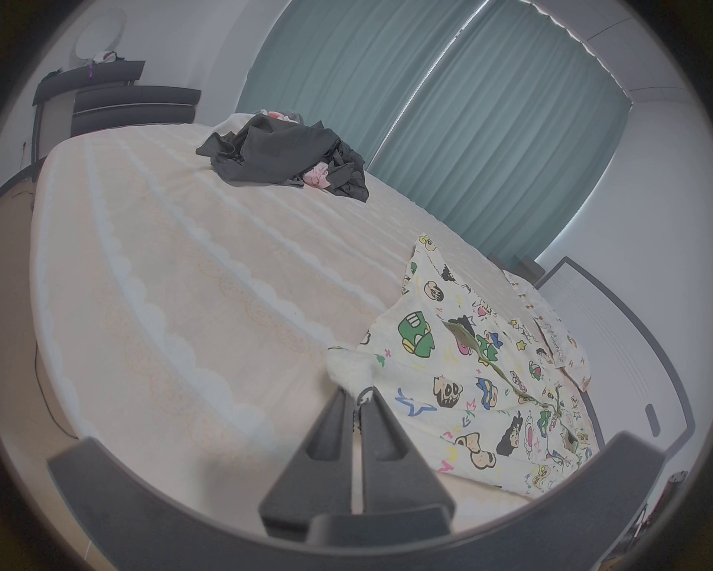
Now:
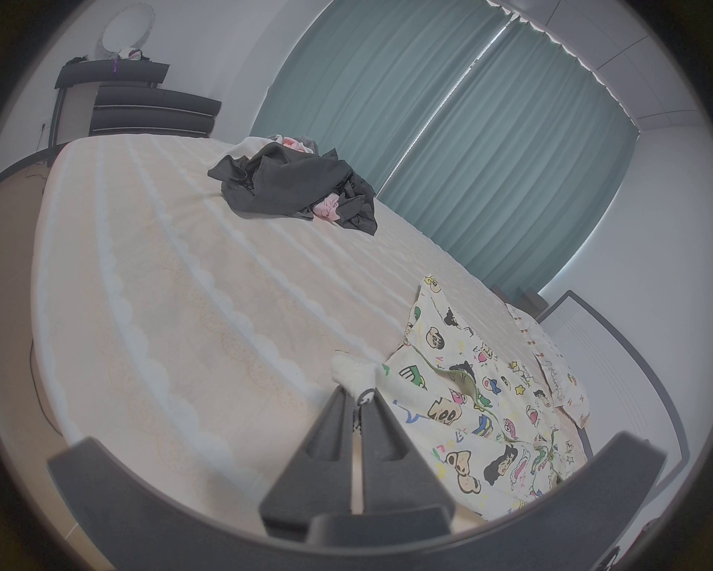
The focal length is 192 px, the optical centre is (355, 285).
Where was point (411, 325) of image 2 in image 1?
[408, 277]
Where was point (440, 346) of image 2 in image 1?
[439, 298]
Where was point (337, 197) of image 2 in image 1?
[326, 166]
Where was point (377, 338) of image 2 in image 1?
[374, 287]
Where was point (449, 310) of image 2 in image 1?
[445, 267]
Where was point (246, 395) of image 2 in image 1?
[244, 331]
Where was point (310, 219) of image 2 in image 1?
[300, 186]
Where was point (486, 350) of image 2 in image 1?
[484, 307]
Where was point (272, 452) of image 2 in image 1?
[271, 387]
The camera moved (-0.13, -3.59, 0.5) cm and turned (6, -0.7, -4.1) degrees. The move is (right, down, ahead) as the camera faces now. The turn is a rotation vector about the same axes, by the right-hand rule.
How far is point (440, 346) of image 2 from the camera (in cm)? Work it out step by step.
Match in image 1: (439, 298)
Lens distortion: too large to triangulate
Estimated depth ≈ 27.0 cm
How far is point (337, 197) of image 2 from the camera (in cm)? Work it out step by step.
Match in image 1: (326, 166)
Lens distortion: too large to triangulate
Estimated depth ≈ 44.7 cm
